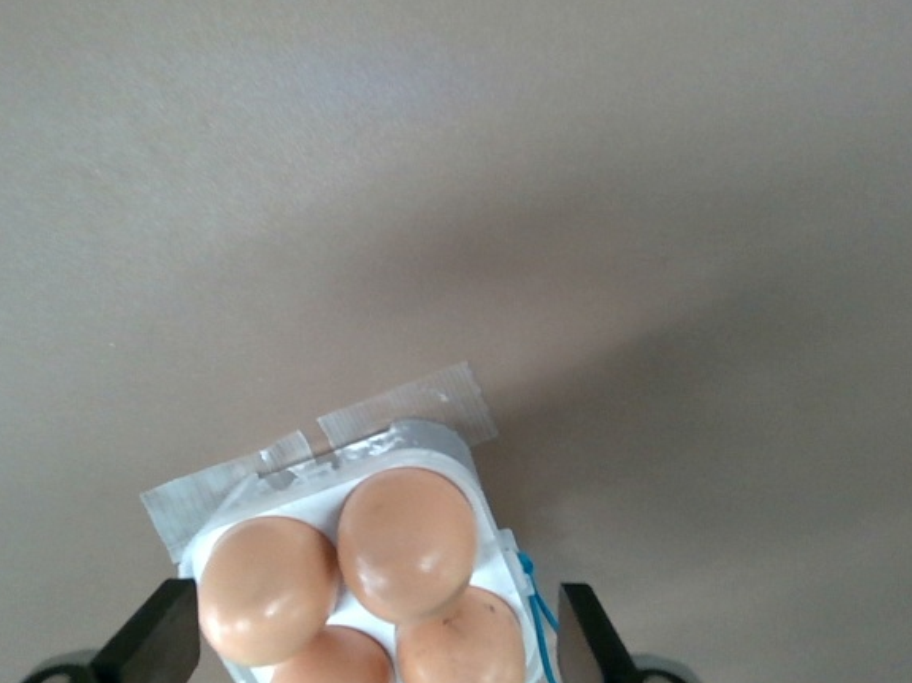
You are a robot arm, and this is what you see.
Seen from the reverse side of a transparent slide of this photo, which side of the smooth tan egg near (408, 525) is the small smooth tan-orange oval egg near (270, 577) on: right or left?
Right.

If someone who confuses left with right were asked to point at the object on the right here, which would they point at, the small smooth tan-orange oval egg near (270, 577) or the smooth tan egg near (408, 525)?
The small smooth tan-orange oval egg.

